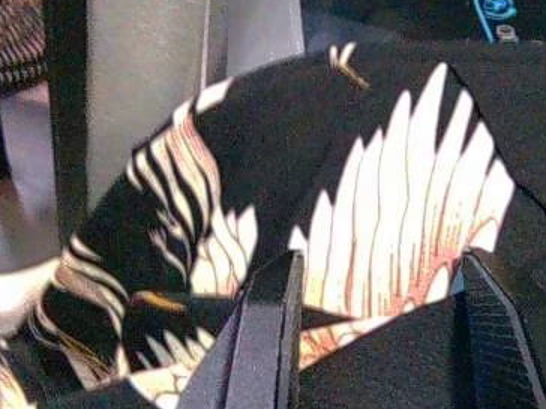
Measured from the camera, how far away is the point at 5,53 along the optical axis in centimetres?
63.3

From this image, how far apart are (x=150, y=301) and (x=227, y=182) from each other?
0.119 feet

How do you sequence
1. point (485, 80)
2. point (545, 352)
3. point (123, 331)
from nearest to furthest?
point (545, 352), point (485, 80), point (123, 331)

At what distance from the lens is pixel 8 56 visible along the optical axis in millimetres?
637

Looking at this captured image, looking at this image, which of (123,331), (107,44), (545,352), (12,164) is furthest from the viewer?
(12,164)

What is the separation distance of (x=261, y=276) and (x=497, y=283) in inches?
1.53

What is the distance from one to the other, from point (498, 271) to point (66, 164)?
475 mm

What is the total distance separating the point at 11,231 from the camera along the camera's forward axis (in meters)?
0.817

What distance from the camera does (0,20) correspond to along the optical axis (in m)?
0.606

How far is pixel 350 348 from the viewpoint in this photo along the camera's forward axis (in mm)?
112

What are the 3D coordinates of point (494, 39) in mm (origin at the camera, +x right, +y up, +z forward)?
(66, 49, 175)

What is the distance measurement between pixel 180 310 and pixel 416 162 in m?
0.064

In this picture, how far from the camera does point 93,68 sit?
1.551 feet

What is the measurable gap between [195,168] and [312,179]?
3.3cm

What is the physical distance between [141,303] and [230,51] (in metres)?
0.090

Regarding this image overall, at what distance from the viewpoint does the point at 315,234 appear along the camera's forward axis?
124mm

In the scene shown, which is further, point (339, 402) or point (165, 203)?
point (165, 203)

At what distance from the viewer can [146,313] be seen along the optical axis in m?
0.152

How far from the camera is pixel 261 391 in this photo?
0.075 metres

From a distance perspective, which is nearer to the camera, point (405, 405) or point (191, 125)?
point (405, 405)

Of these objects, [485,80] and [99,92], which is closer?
[485,80]

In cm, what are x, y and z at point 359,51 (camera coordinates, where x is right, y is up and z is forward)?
(1.9, 3.4, 13.5)

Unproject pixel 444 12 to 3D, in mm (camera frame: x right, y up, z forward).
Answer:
(53, 59, 182)
